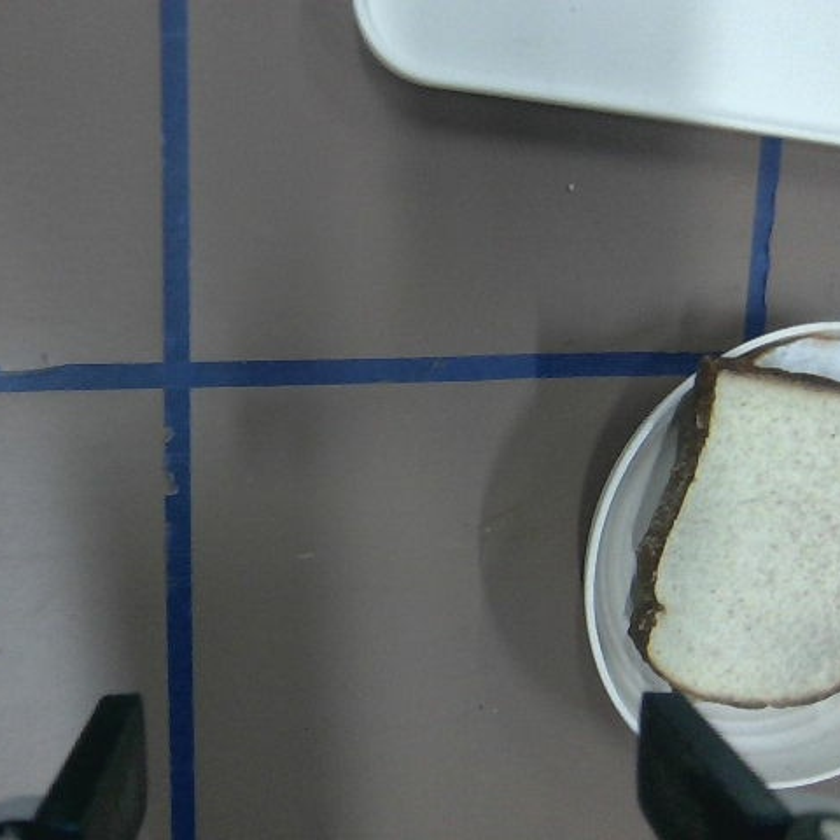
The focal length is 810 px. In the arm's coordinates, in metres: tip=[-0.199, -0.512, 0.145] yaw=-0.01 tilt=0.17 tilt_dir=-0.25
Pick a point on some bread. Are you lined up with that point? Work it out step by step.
Bread: pixel (755, 613)
Going straight down, the gripper lands at: (288, 516)
Gap right in the image ≈ 0.183 m
Gap up in the image ≈ -0.043 m
Image right, in the arm's axes = (cos(yaw), sin(yaw)) = (cos(-0.01), sin(-0.01)) = (1.000, -0.010)
Image up, in the arm's axes = (-sin(yaw), cos(yaw)) = (0.010, 1.000)
Move = gap right * image right + gap up * image up = 0.183 * (1.000, -0.010) + (-0.043) * (0.010, 1.000) = (0.183, -0.045) m
New position = tip + move = (-0.199, -0.512) + (0.183, -0.045) = (-0.016, -0.557) m
Distance to move = sqrt(0.183^2 + (-0.045)^2) = 0.188 m
Lined up (within 0.02 m)? 0.188 >= 0.02, so no
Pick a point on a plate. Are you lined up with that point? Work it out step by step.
Plate: pixel (804, 744)
Going straight down, the gripper lands at: (288, 516)
Gap right in the image ≈ 0.223 m
Gap up in the image ≈ -0.112 m
Image right, in the arm's axes = (cos(yaw), sin(yaw)) = (cos(-0.01), sin(-0.01)) = (1.000, -0.010)
Image up, in the arm's axes = (-sin(yaw), cos(yaw)) = (0.010, 1.000)
Move = gap right * image right + gap up * image up = 0.223 * (1.000, -0.010) + (-0.112) * (0.010, 1.000) = (0.222, -0.114) m
New position = tip + move = (-0.199, -0.512) + (0.222, -0.114) = (0.023, -0.626) m
Distance to move = sqrt(0.222^2 + (-0.114)^2) = 0.250 m
Lined up (within 0.02 m)? 0.250 >= 0.02, so no
